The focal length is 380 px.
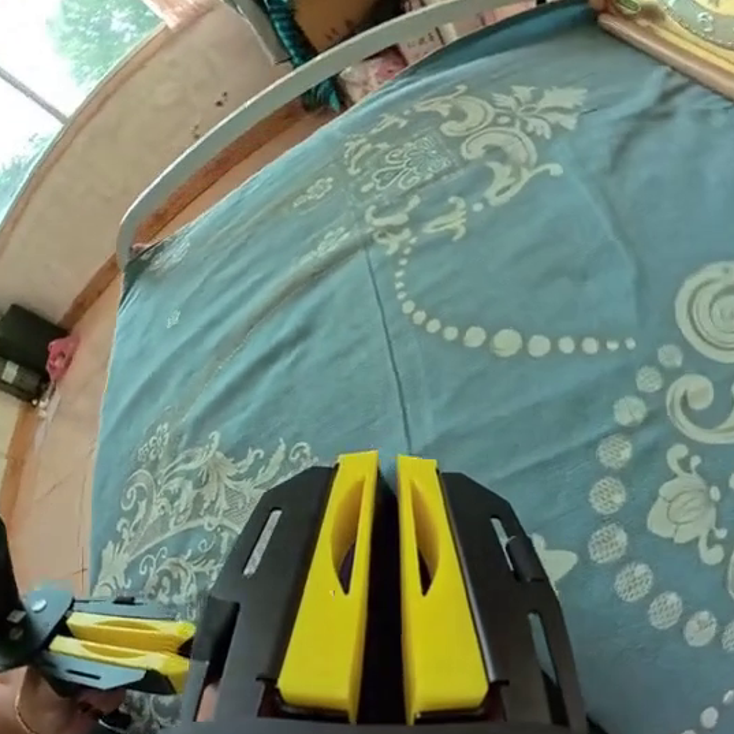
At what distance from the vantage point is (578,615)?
4.72 inches

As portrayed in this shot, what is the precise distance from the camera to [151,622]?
187 mm

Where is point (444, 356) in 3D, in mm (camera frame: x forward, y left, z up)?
(214, -43, 7)

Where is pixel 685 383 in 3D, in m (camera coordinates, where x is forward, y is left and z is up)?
(0.145, -0.148, 0.002)

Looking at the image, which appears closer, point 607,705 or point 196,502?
point 607,705

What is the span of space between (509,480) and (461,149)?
277 mm

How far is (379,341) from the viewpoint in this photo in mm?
242

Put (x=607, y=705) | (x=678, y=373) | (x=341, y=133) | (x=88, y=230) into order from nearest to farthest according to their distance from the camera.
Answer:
(x=607, y=705) → (x=678, y=373) → (x=341, y=133) → (x=88, y=230)

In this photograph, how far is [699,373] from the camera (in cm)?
14.3

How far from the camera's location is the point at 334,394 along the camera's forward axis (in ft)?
0.79

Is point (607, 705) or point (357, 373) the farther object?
point (357, 373)

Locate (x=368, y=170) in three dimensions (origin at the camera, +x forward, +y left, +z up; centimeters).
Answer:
(35.0, 0.0, 18.8)

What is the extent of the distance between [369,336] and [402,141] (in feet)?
0.75

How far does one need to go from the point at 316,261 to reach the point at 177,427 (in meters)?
0.18

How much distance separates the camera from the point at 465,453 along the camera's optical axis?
0.593 ft

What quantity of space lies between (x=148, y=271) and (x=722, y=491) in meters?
0.64

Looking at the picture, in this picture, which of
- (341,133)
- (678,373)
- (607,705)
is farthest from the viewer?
(341,133)

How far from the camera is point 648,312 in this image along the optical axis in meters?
0.17

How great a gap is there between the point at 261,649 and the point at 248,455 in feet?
0.68

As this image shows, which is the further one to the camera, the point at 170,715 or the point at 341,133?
the point at 341,133

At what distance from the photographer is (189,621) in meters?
0.21

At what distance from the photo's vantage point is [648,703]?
0.281ft

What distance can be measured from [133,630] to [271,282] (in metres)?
0.29
